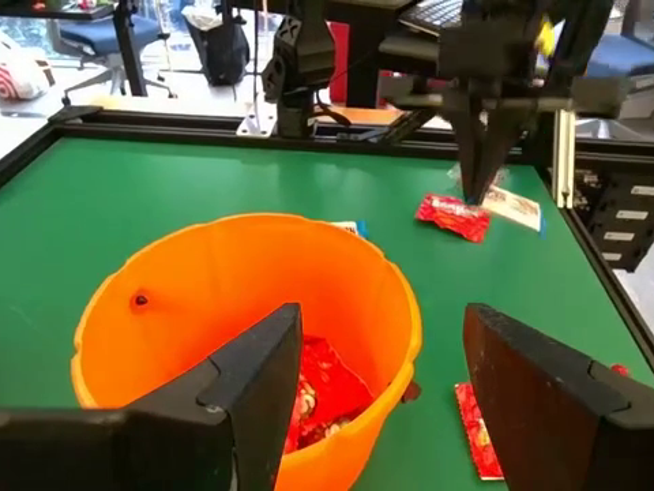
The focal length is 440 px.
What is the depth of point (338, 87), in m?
1.01
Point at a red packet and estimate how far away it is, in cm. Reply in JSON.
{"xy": [444, 210], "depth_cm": 53.6}
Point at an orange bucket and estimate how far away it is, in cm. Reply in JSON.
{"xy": [245, 263], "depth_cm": 31.0}
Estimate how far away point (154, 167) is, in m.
0.61
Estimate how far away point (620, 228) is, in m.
0.69
